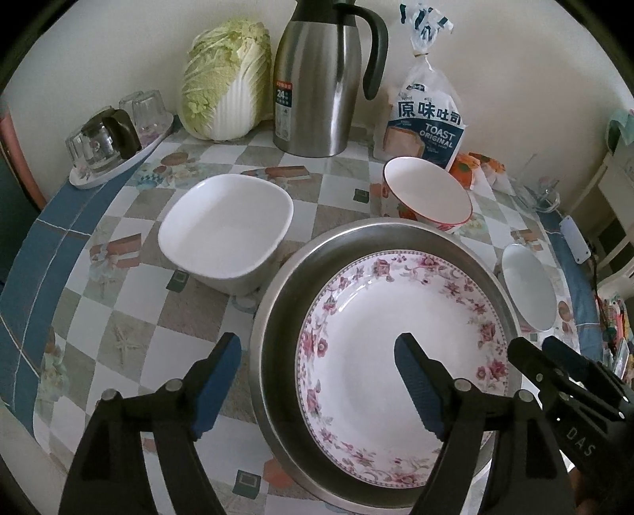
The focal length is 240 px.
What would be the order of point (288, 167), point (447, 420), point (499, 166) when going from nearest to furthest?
point (447, 420), point (288, 167), point (499, 166)

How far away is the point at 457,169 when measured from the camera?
33.6cm

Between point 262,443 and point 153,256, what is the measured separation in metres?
0.222

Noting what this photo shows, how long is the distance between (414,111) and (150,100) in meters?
0.489

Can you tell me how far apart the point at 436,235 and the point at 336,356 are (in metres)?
0.138

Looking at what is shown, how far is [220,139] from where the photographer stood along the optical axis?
33.6 centimetres

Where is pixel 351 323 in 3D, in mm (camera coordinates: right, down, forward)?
(27, 39, 178)

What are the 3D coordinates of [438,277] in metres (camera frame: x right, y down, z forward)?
(0.107, 0.004, 0.193)

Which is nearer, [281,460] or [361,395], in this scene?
[281,460]

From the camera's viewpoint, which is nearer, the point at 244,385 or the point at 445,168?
the point at 244,385

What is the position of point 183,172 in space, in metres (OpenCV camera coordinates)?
(-0.201, -0.151, 0.306)

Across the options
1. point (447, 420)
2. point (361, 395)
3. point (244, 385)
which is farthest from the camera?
point (244, 385)

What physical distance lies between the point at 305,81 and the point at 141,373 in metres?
0.384

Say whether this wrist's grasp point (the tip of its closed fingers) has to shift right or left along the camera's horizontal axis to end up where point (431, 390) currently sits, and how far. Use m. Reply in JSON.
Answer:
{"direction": "right", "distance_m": 0.039}

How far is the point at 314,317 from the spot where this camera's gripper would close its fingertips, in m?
0.026

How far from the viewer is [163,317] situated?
0.200 meters

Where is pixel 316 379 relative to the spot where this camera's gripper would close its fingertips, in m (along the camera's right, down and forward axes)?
(0.000, 0.036, 0.019)

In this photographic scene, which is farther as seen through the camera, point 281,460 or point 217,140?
point 217,140

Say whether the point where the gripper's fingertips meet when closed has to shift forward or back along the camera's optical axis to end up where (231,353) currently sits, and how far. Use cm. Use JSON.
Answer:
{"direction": "back", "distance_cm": 3.4}

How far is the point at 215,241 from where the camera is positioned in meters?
0.247

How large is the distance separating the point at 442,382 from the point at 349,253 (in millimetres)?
126

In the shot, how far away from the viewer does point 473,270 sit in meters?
0.196

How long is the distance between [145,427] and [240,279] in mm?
127

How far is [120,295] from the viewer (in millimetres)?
202

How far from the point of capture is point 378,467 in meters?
0.119

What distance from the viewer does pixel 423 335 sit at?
7.35 inches

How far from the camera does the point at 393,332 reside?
0.185 meters
